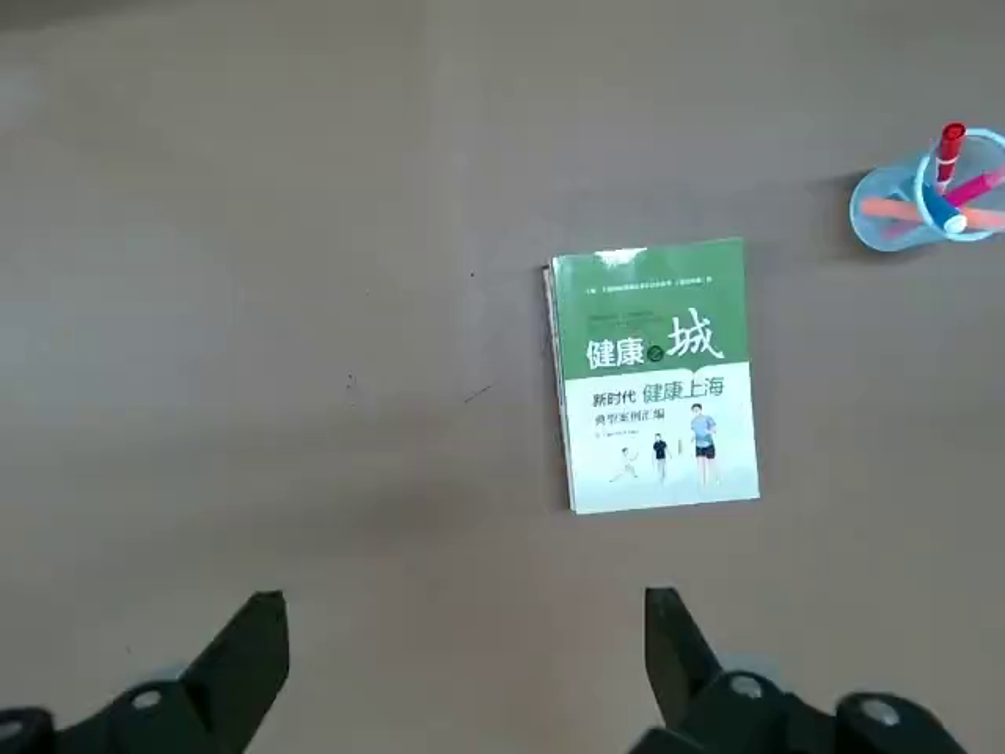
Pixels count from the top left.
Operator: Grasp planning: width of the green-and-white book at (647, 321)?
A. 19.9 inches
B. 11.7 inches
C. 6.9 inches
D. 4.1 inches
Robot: C
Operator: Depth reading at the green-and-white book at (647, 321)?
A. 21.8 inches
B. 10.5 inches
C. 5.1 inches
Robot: A
